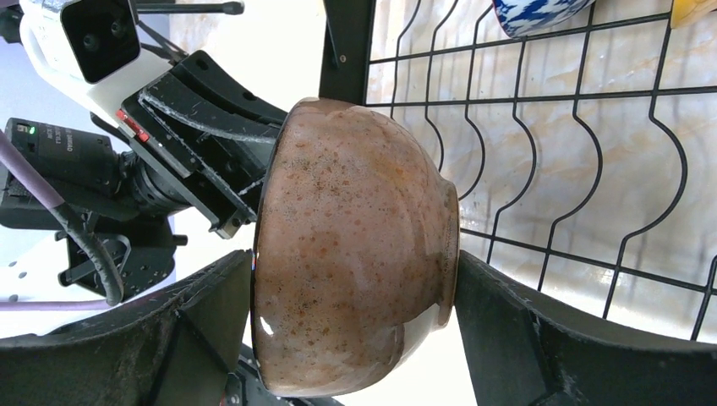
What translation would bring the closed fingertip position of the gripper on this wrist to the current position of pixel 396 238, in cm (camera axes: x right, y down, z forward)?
(1.6, -1.1, -3.7)

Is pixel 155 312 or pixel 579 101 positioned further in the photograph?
pixel 579 101

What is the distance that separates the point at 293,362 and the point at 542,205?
0.657ft

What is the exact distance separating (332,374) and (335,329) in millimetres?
16

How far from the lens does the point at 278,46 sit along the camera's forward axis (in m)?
0.48

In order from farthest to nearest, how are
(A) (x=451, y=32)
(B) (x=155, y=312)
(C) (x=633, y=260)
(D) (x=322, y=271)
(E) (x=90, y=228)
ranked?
(A) (x=451, y=32) → (E) (x=90, y=228) → (C) (x=633, y=260) → (D) (x=322, y=271) → (B) (x=155, y=312)

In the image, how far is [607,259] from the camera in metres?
0.22

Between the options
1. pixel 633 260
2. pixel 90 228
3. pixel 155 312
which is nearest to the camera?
pixel 155 312

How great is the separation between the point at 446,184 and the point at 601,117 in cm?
14.6

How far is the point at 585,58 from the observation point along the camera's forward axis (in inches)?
8.71

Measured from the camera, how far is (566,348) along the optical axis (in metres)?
0.07

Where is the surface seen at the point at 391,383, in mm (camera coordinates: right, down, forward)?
(32, 170, 348)

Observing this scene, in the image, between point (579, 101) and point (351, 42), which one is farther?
point (351, 42)

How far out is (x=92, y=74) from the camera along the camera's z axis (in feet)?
0.63

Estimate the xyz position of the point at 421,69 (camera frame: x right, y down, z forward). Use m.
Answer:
(0.054, -0.116, 0.312)

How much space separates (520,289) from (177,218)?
2.747ft

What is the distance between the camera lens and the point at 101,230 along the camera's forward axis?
0.27 meters

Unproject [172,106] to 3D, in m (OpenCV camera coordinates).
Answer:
(-0.099, -0.053, 0.194)

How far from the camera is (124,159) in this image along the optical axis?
0.25 meters

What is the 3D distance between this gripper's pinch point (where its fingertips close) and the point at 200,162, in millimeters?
118

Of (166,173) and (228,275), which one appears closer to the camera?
(228,275)

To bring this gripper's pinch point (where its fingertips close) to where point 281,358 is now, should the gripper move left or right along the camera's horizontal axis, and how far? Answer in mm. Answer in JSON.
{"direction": "left", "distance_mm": 19}

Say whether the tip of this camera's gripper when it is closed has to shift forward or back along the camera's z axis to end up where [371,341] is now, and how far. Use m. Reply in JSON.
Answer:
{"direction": "back", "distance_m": 0.036}

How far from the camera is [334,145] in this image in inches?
4.60

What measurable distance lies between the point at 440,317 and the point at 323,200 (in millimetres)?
62

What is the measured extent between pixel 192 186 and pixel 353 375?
0.16 meters

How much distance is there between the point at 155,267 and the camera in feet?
1.00
